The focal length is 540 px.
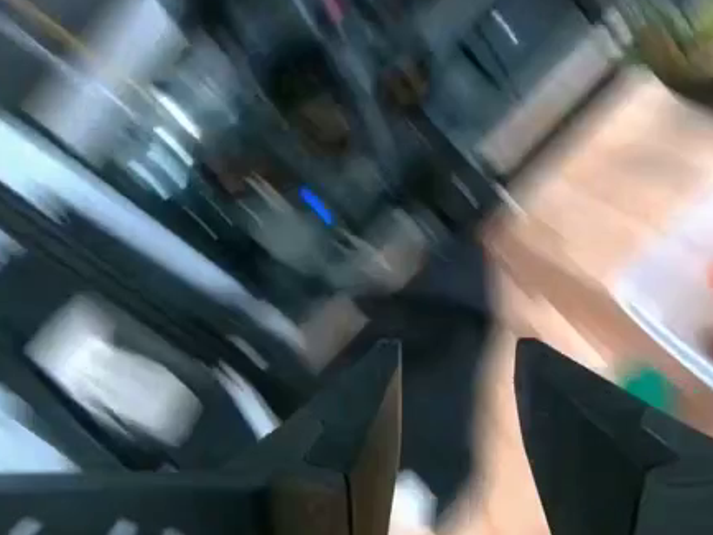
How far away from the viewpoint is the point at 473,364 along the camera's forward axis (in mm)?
532

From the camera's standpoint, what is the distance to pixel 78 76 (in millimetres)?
1330

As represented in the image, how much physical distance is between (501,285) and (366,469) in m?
0.56

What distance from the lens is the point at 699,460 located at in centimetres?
5.6

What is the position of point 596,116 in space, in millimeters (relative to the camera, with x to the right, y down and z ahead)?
(330, -208, 714)

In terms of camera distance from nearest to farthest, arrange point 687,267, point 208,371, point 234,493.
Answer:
point 234,493 < point 687,267 < point 208,371

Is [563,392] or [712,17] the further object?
[712,17]

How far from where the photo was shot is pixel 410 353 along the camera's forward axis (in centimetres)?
58.5

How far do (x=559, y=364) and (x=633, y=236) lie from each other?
45.1cm

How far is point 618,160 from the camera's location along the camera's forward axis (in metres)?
0.58

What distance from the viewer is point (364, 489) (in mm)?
68

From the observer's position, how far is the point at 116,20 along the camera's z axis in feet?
4.28

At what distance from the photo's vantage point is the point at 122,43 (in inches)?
52.05

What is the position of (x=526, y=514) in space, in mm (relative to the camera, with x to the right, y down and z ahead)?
(120, 174, 369)

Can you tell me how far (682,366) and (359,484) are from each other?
35.8 centimetres

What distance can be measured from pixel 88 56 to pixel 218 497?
1516 mm

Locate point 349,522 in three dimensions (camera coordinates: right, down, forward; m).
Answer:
(-0.001, 0.029, 0.061)

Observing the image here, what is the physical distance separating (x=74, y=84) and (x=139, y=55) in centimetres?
16.3

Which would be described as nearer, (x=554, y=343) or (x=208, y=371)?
(x=554, y=343)

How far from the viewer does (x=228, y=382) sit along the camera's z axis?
30.00 inches

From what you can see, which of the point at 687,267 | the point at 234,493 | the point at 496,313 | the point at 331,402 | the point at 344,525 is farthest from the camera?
the point at 496,313

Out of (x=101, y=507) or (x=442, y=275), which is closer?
(x=101, y=507)

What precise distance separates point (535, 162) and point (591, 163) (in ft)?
0.43
